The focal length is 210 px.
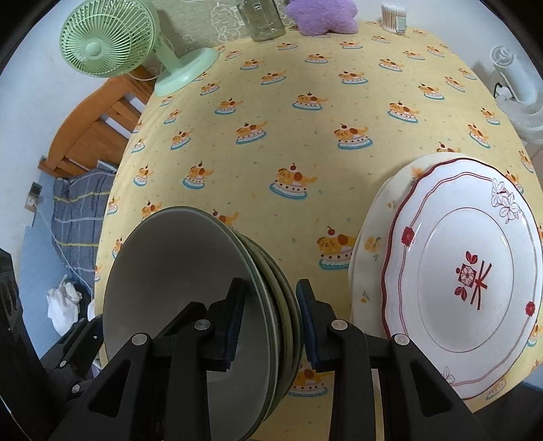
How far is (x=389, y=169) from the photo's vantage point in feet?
0.55

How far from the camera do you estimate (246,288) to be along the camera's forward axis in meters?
0.11

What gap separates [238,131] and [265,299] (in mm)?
219

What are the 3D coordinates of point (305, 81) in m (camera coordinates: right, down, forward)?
(0.048, -0.206, 0.228)

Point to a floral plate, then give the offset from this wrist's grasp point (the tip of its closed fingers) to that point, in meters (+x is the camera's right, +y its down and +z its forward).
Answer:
(373, 244), offset (0.063, -0.029, -0.010)

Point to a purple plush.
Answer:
[322, 15]

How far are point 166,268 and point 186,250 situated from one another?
0.078 ft

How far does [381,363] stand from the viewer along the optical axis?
0.06m

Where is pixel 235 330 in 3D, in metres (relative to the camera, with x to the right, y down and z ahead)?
(-0.015, 0.042, 0.081)

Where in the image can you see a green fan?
[108, 44]

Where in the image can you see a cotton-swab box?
[393, 17]

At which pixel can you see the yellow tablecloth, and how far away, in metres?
[271,135], 0.215 metres

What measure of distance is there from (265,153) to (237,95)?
0.438 ft

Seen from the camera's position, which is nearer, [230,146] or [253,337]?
[253,337]

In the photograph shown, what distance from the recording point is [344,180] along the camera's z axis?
0.583ft

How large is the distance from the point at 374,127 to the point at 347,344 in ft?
0.69

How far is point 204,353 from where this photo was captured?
0.07m

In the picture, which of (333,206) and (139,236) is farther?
(333,206)

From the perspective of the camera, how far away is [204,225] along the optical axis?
3.79 inches

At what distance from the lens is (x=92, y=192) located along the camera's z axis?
0.65m

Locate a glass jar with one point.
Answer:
(261,17)

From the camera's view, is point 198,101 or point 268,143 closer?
point 268,143

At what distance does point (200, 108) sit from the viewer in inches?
10.74
